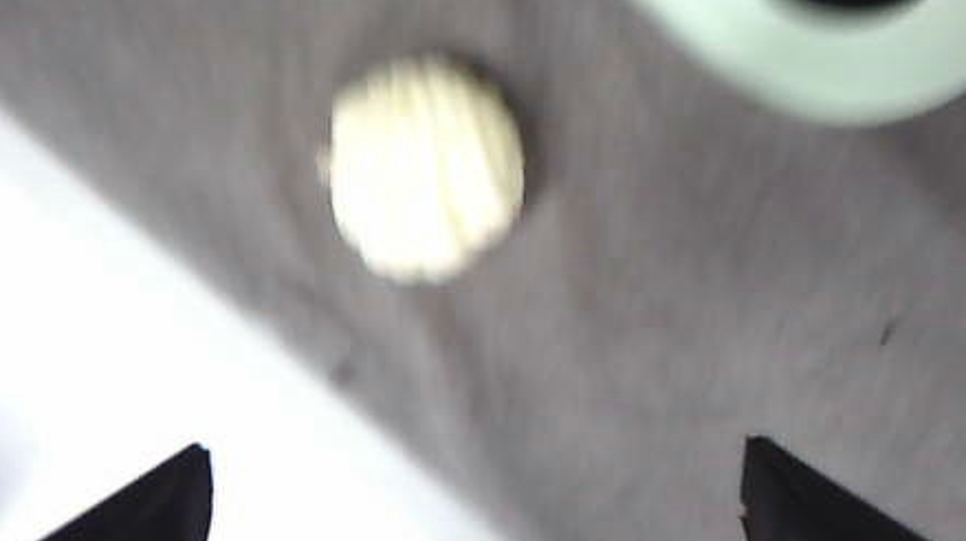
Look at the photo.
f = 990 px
Is the bun at (427, 168) further left than the gripper is? Yes or no?
Answer: Yes.
How far must the end effector move forward until its tips are level with the bun at (427, 168)?
Answer: 14.2 cm.
